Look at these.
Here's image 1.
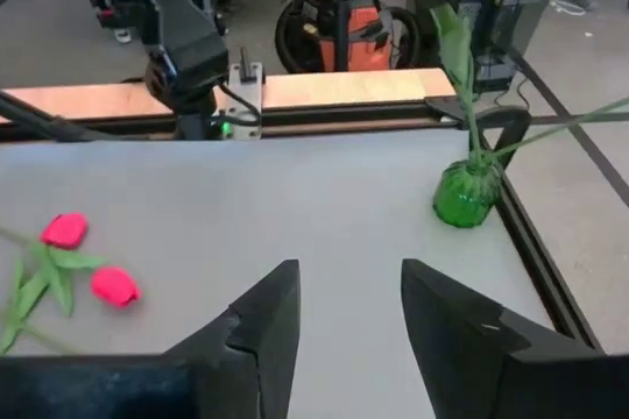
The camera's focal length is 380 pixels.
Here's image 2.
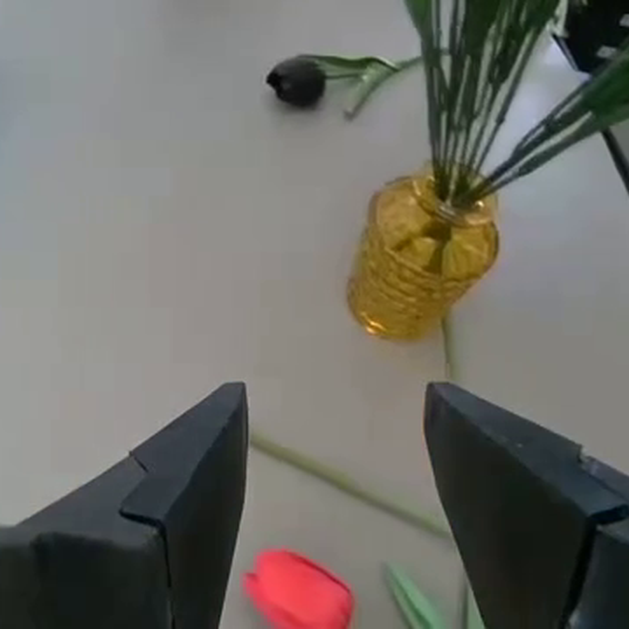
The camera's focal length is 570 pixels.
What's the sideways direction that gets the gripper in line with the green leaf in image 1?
Left

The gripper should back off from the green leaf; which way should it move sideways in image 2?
Left

